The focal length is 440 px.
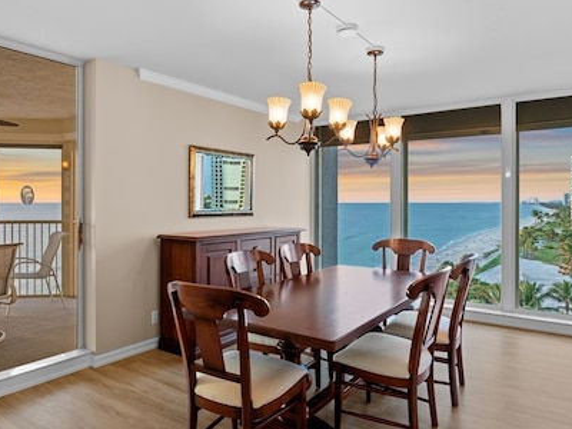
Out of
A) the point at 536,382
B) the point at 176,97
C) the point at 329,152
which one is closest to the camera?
the point at 536,382

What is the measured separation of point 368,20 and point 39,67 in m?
2.76

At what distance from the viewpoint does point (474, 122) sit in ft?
16.9

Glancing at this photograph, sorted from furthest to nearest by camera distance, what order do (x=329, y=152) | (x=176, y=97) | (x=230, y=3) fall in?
(x=329, y=152) → (x=176, y=97) → (x=230, y=3)

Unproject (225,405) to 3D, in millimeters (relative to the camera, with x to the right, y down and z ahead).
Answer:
(-282, 878, 1995)

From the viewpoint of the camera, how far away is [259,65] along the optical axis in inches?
146

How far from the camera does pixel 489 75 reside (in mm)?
4046

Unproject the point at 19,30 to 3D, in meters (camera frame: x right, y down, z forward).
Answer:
(-1.80, -1.24, 2.89)

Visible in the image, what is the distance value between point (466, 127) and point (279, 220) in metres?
2.48

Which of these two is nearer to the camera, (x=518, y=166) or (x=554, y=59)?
(x=554, y=59)

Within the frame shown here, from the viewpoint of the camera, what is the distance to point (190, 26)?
2.87 m

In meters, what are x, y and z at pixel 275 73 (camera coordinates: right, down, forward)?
(-0.10, -1.27, 3.97)

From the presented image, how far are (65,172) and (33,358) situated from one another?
5.30ft

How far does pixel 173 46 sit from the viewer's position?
3.25 m

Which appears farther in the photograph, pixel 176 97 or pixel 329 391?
pixel 176 97

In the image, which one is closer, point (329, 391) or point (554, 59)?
point (329, 391)

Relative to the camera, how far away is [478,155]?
522 cm

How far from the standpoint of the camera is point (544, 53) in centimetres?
348

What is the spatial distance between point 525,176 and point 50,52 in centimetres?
478

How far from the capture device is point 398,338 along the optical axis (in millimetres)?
2699

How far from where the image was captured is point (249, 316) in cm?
218

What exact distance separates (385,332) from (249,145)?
286cm

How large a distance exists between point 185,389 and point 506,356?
2.75m
